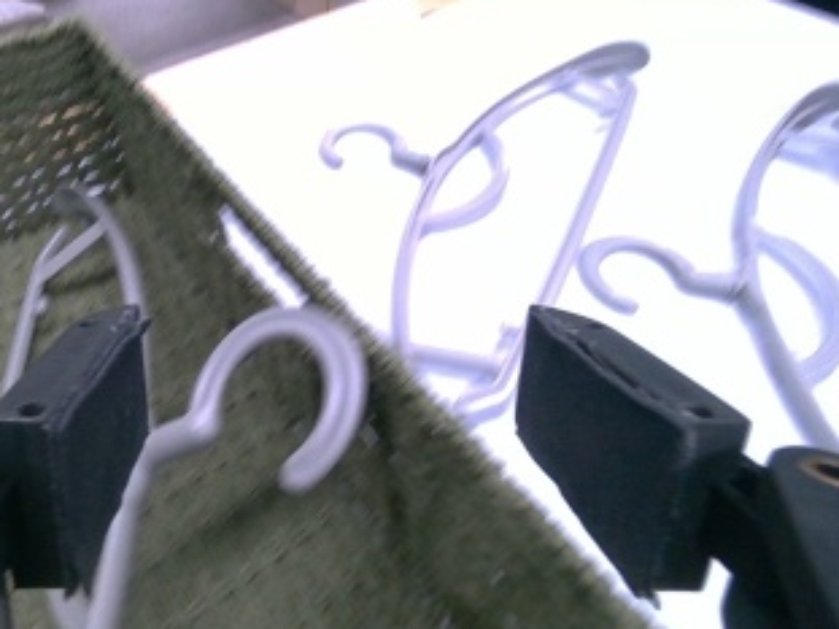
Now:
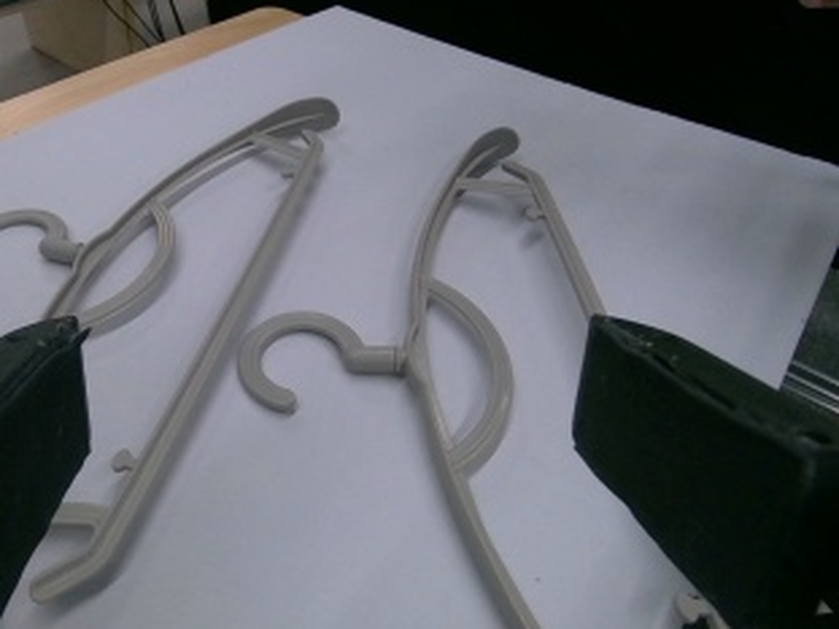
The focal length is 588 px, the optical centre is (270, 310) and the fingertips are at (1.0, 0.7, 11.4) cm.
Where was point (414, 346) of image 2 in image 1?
[748, 276]
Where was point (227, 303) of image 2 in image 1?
[574, 219]
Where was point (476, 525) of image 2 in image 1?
[825, 424]
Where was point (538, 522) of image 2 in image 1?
out of view
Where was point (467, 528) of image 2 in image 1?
[814, 426]
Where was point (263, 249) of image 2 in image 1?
[597, 175]
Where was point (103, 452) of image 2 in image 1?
[485, 319]
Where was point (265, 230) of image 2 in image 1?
[597, 159]
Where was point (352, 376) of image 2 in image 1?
[688, 291]
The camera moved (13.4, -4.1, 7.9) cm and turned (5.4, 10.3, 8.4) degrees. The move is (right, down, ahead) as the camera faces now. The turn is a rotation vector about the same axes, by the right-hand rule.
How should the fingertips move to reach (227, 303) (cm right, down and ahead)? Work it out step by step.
Match in image 1: (574, 219)
Lens distortion: small
Without the rotation = (574, 219) rotated by (-5.4, -10.3, -8.4) degrees = (437, 247)
Parallax in x = 437 - 227 = 210 px
Pixels from centre = 437 - 270 = 167 px
Depth = (focal length · move right - pixels from centre · move ahead) / parallax = (588 · 13.4 - 167 · 7.9) / 210 = (7879.2 - 1319.3) / 210 = 6559.9 / 210 = 31.2 cm
Right of the camera = (x - centre x) · depth / focal length = (227 - 270) · 31.2 / 588 = -2.3 cm
Down from the camera = (y - centre y) · depth / focal length = (303 - 310) · 31.2 / 588 = -0.4 cm
From the fingertips = (right, down, depth) - fingertips = (-2.3, -0.4, 31.2) - (1.0, 0.7, 11.4) = (-3.3, -1.1, 19.8) cm
Would the fingertips close on that exact spot? no
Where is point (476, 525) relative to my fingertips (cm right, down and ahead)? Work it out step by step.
Match in image 1: (825, 424)
Lens distortion: small
Without the rotation = (825, 424) rotated by (-5.4, -10.3, -8.4) degrees = (672, 397)
Parallax in x = 672 - 476 = 196 px
Pixels from centre = 672 - 270 = 402 px
Depth = (focal length · move right - pixels from centre · move ahead) / parallax = (588 · 13.4 - 402 · 7.9) / 196 = (7879.2 - 3175.8) / 196 = 4703.4 / 196 = 24.0 cm
Right of the camera = (x - centre x) · depth / focal length = (476 - 270) · 24.0 / 588 = 8.4 cm
Down from the camera = (y - centre y) · depth / focal length = (525 - 310) · 24.0 / 588 = 8.8 cm
From the fingertips = (right, down, depth) - fingertips = (8.4, 8.8, 24.0) - (1.0, 0.7, 11.4) = (7.4, 8.1, 12.6) cm
Would the fingertips close on that exact spot? no
